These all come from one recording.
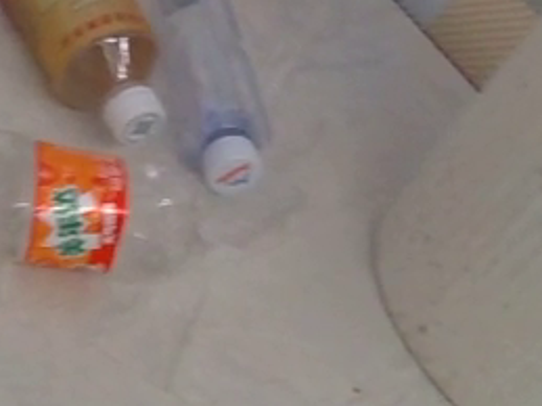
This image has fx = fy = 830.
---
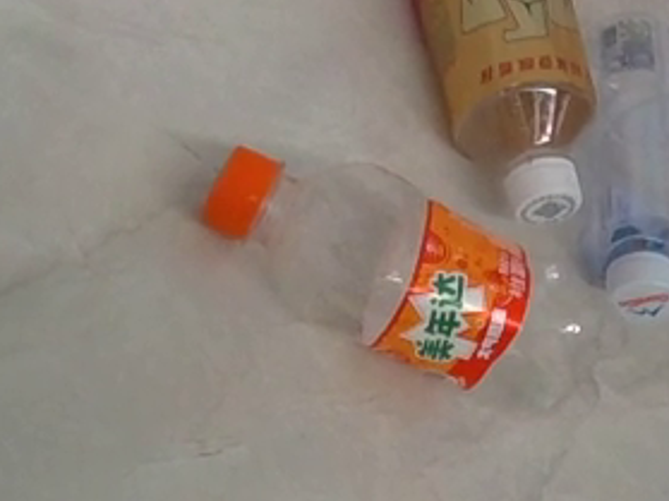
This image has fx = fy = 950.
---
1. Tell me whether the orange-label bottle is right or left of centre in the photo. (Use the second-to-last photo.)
left
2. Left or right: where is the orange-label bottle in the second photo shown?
right
